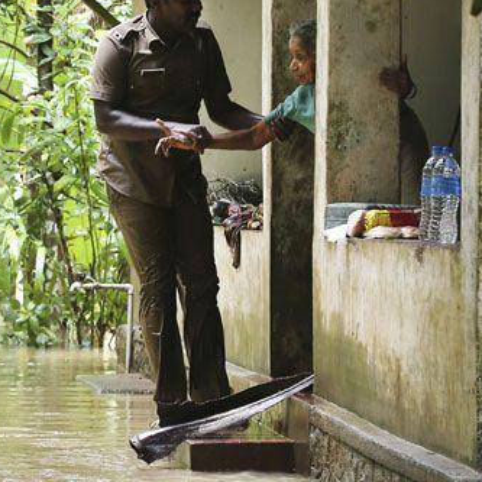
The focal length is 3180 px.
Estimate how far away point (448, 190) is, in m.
11.135
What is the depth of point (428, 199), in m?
11.465
